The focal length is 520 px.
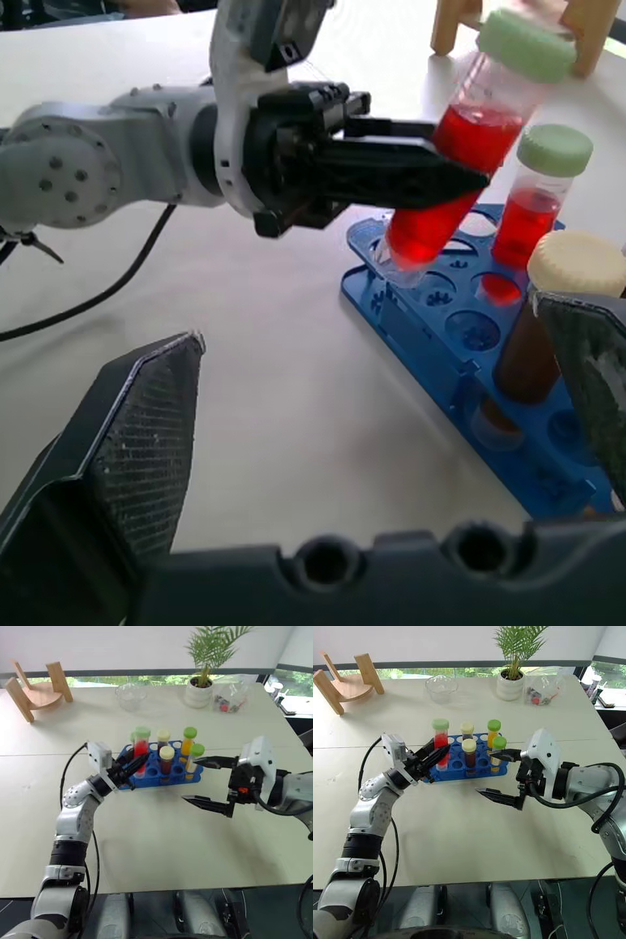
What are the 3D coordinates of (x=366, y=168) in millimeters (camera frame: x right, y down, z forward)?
(23, -61, 217)

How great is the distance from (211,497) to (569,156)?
22.7 cm

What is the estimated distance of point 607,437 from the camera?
0.08 meters

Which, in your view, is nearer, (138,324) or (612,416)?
(612,416)

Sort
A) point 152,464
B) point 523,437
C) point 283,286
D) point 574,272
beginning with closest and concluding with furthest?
point 152,464, point 574,272, point 523,437, point 283,286

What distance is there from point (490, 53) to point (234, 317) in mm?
193

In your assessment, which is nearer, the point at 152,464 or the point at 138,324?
the point at 152,464

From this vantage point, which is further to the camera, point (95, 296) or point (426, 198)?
point (95, 296)

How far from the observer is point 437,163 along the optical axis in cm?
20.9

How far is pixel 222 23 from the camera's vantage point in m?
0.21

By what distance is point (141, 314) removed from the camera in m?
0.31

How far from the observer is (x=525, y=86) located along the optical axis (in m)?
0.19

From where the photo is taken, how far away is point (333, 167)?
22.0 cm

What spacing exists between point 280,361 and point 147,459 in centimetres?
21.5

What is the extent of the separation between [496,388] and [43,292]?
0.852 feet

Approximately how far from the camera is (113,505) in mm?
65

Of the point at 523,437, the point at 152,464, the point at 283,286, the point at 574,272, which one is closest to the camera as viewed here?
the point at 152,464

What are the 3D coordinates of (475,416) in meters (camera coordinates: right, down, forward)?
(0.079, 0.051, 0.249)

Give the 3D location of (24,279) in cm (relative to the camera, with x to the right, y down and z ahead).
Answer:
(-17.5, -2.0, 31.5)

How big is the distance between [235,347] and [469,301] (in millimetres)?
131

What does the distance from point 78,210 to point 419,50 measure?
0.55 m

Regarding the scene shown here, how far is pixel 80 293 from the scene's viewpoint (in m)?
0.31

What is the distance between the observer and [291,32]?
8.44 inches
